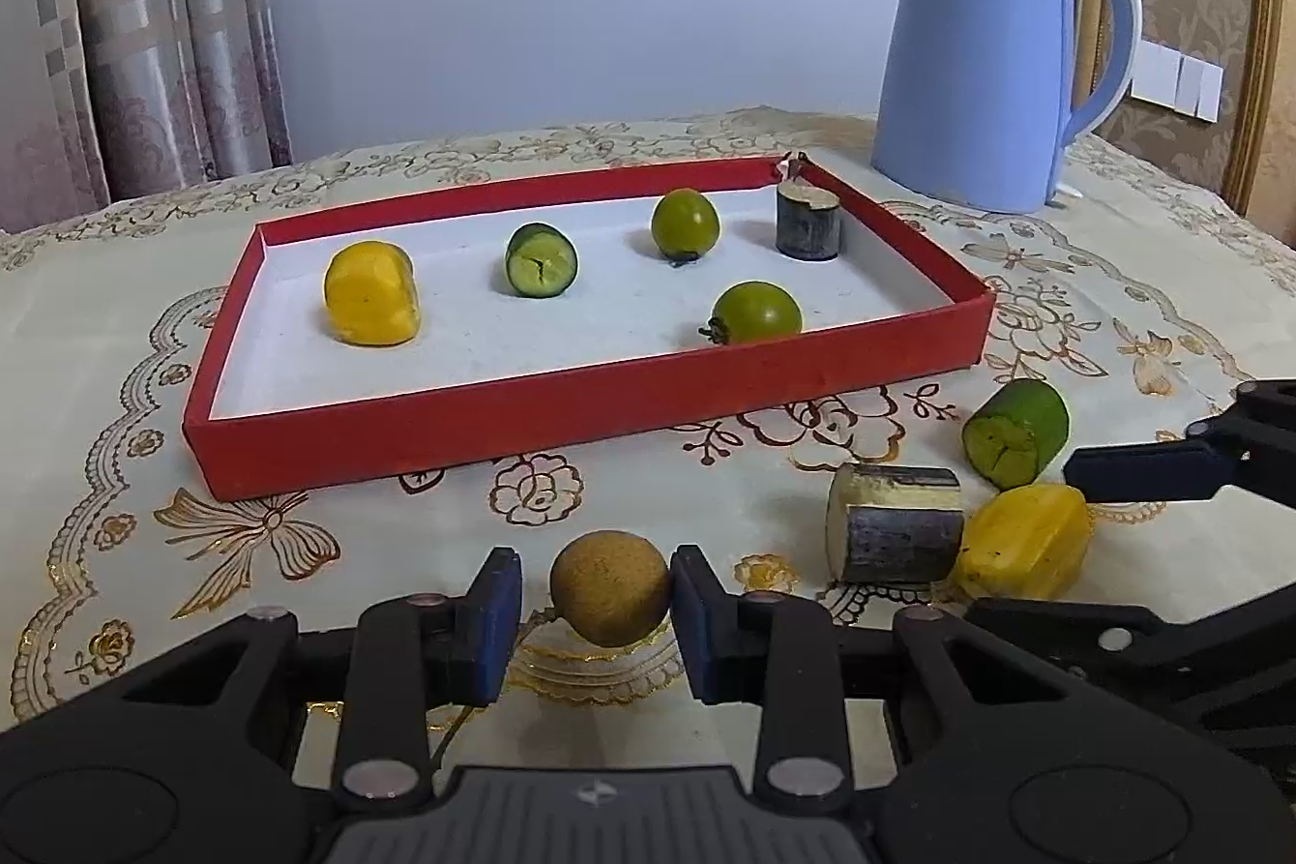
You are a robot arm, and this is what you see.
From the image, the width of the dark green cucumber slice is estimated at 34 mm.
The distance between the camera and the round tan fruit comes out to 137 mm.
Looking at the tall light-blue plastic electric kettle and the grey-skinned cut cylinder, the camera sits closer to the grey-skinned cut cylinder.
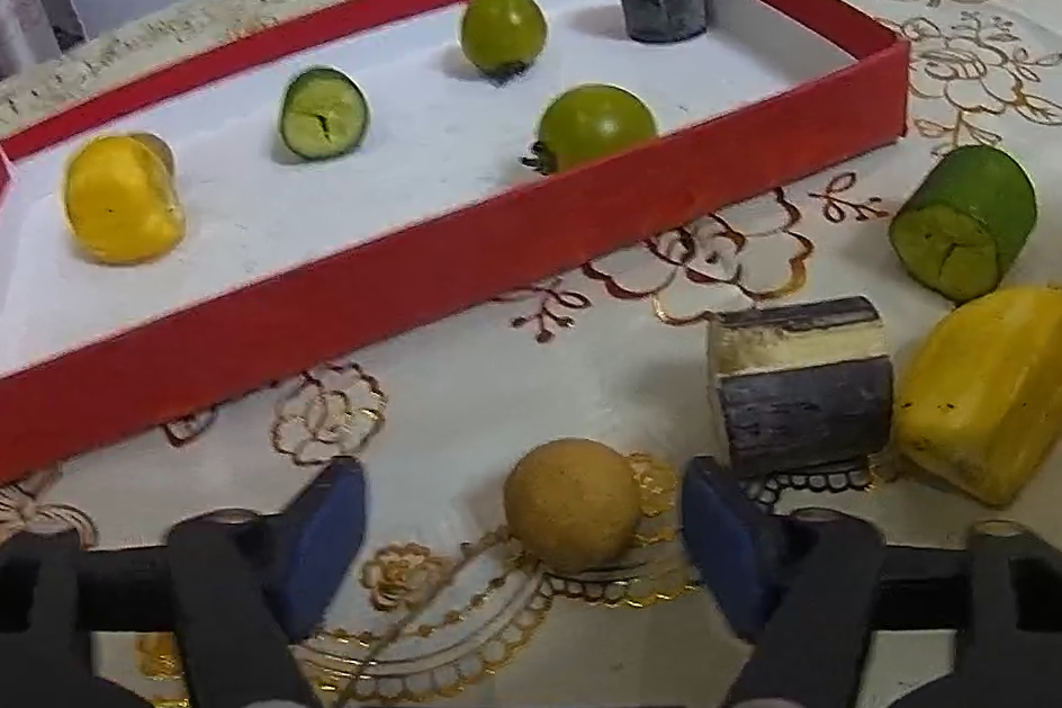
From the image, the width of the small round tan fruit is estimated at 26 mm.
The distance between the camera and the red tray comes out to 207 mm.
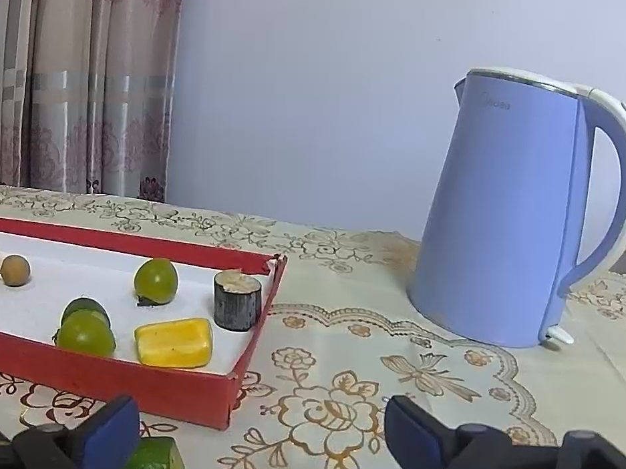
From the image, the width of the dark cane stub is estimated at 35 mm.
The distance between the camera and the dark cane stub comes out to 353 mm.
